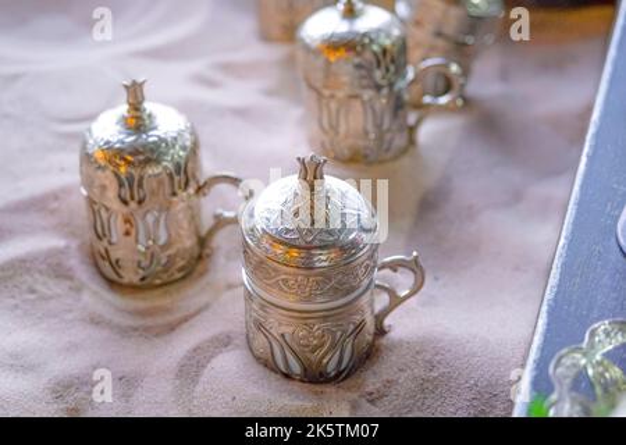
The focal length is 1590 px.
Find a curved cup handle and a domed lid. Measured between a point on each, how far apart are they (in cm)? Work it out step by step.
Curved cup handle: pixel (392, 292), depth ≈ 76.9 cm
Domed lid: pixel (309, 219), depth ≈ 72.0 cm
Gap across the image ≈ 5.4 cm
Depth gap = 76.9 - 72.0 = 4.9 cm
Distance = sqrt(gap across the image^2 + depth gap^2) = sqrt(5.4^2 + 4.9^2) = 7.3 cm
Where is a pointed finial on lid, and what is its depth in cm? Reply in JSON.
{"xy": [135, 102], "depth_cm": 79.1}
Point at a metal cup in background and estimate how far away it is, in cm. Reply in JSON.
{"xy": [146, 192], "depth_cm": 79.3}
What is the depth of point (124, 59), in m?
1.022
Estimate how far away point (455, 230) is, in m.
0.887
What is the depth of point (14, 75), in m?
0.987
